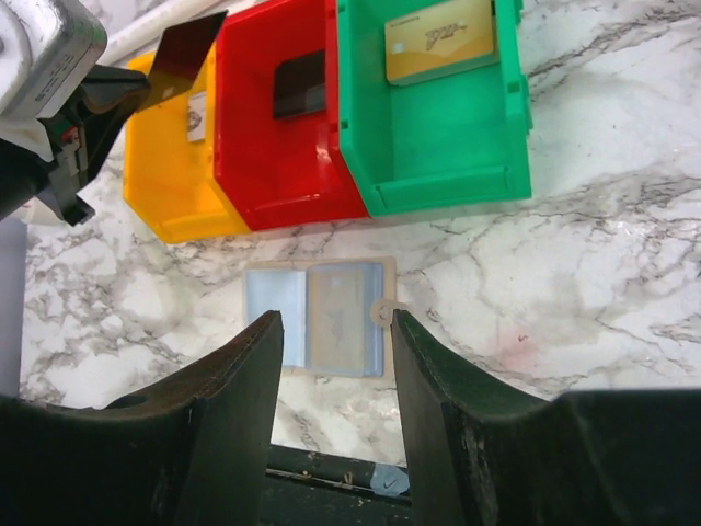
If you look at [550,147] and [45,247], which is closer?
[550,147]

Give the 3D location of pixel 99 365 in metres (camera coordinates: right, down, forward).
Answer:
(-0.321, 0.126, 0.538)

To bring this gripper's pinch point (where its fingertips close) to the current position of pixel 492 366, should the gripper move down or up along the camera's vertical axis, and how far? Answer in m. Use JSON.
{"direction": "down", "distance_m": 0.056}

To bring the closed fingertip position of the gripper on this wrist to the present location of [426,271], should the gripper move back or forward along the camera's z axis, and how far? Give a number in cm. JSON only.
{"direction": "forward", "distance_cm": 20.1}

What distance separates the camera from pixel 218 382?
0.279ft

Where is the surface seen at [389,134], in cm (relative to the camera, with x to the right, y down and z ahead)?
(3.0, -11.0, 36.1)

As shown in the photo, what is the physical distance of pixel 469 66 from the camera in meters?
0.334

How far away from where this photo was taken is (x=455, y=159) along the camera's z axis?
34.1cm

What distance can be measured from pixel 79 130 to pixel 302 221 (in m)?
0.195

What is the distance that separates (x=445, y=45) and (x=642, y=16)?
5.25 inches

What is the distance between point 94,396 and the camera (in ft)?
1.764

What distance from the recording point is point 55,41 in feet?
0.416

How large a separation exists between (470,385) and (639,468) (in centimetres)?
5.2

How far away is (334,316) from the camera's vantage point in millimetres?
372

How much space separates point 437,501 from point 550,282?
26.9 cm

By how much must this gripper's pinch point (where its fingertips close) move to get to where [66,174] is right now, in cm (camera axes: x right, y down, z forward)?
(-13.0, -6.3, 5.3)

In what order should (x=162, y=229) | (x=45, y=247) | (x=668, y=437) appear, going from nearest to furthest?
1. (x=668, y=437)
2. (x=162, y=229)
3. (x=45, y=247)

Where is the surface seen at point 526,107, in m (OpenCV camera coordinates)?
(0.106, -0.096, 0.261)

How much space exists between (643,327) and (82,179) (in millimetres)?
360

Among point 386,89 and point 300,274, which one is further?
point 300,274

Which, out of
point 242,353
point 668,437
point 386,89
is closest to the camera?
point 668,437

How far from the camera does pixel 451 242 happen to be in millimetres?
342

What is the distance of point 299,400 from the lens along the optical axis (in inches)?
15.66

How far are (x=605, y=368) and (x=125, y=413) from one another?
306 millimetres

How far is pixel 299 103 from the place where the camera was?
0.402 m

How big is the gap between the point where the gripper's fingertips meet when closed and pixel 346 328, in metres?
0.220

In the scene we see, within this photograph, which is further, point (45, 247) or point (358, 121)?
point (45, 247)
